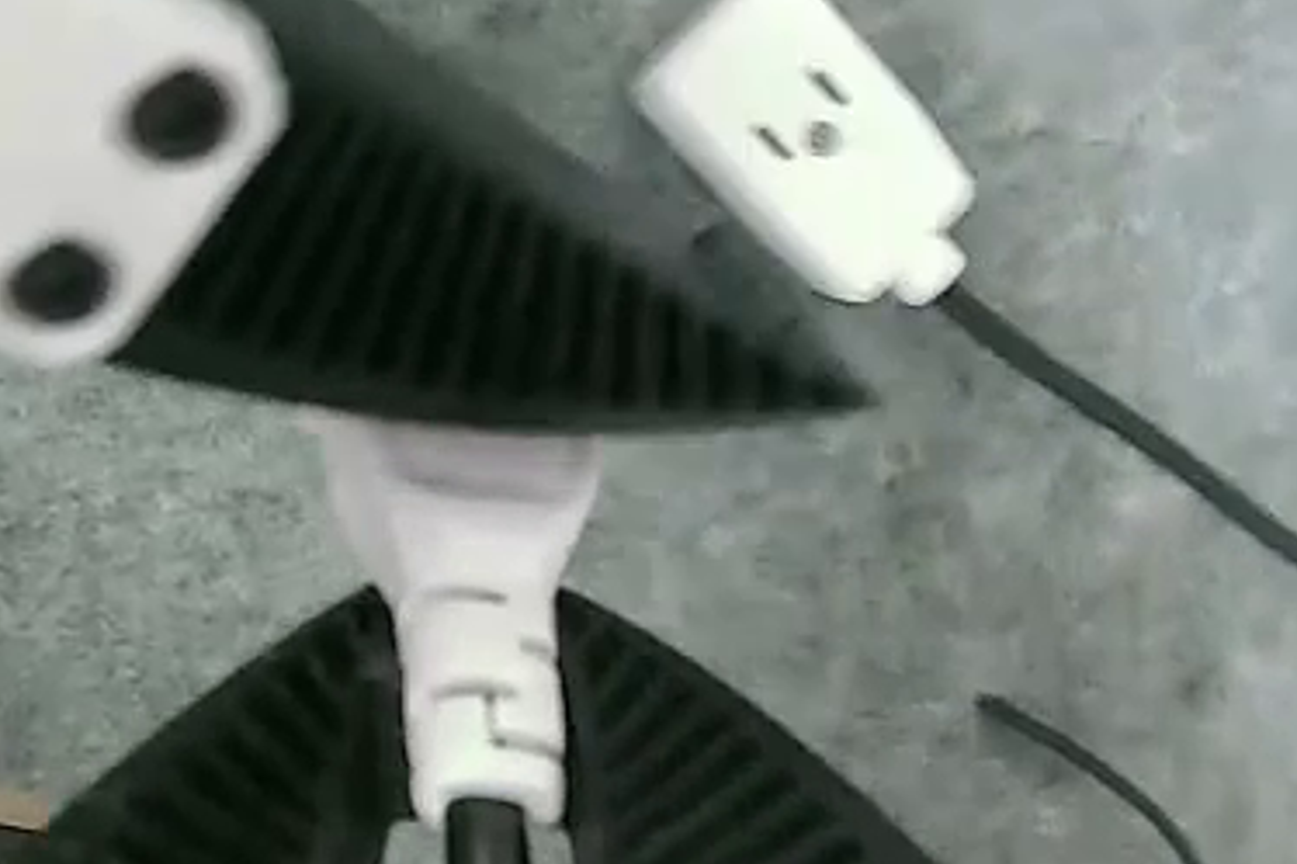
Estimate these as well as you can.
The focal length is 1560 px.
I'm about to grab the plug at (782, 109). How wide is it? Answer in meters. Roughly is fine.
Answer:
0.03
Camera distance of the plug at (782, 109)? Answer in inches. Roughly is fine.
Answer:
10
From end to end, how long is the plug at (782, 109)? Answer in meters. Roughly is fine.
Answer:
0.06
